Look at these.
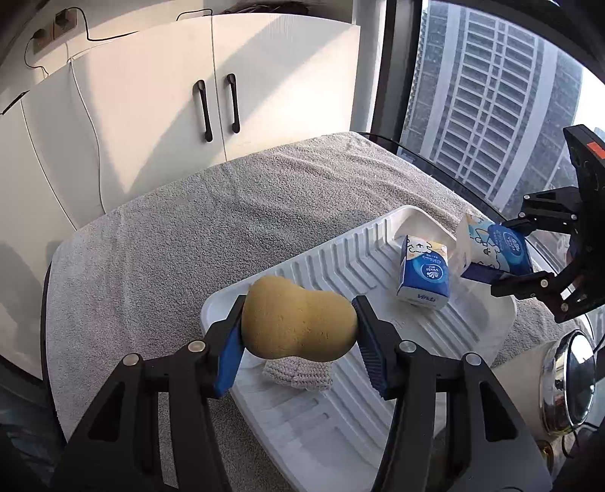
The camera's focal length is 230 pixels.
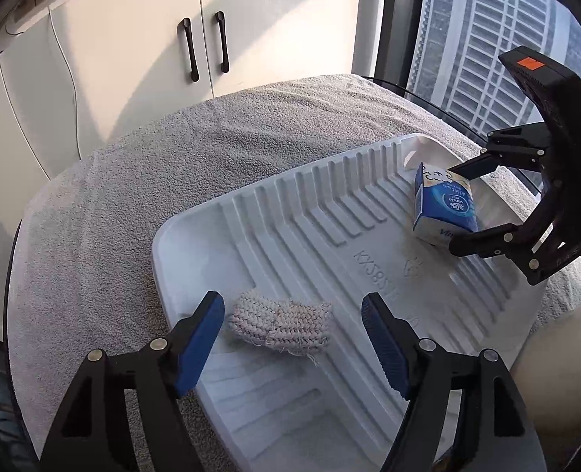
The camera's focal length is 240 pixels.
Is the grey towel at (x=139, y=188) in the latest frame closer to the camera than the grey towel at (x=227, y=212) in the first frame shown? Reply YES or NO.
YES

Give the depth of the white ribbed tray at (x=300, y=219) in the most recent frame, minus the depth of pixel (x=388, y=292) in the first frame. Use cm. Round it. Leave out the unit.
-4

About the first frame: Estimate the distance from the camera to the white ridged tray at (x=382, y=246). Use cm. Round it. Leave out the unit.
26

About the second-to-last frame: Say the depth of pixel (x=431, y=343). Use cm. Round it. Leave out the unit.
18

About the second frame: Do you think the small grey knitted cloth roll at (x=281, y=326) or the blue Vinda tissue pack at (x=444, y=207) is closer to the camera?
small grey knitted cloth roll

